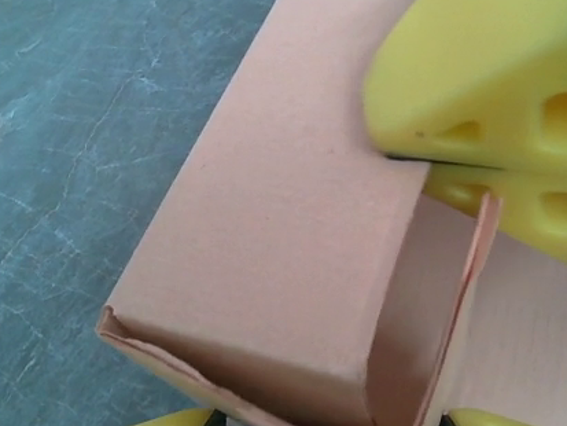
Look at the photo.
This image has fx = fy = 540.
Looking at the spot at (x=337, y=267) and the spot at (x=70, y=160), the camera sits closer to the spot at (x=337, y=267).
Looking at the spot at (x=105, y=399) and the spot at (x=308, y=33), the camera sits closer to the spot at (x=308, y=33).
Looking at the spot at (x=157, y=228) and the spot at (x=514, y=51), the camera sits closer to the spot at (x=514, y=51).
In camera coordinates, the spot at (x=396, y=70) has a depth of 73 mm.
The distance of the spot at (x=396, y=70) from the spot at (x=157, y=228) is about 40 mm.
